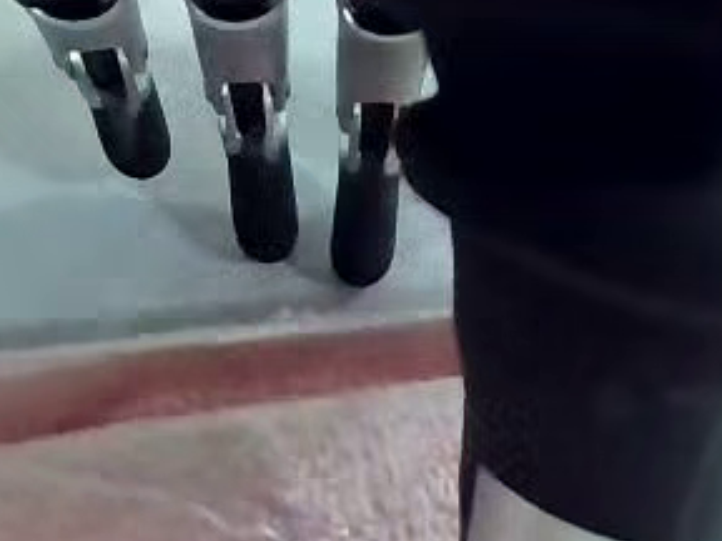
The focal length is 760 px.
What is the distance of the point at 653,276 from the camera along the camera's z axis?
55mm

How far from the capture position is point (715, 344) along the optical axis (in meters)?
0.06

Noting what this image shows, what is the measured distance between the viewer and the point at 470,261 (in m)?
0.07

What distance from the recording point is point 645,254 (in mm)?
55

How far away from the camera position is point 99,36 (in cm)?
12.8

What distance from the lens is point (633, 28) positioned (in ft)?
0.18

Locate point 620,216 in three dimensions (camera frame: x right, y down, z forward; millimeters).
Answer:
(19, -4, 56)

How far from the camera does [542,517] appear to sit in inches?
2.66

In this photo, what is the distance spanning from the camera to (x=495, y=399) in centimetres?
7.0

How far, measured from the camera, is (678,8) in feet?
0.17
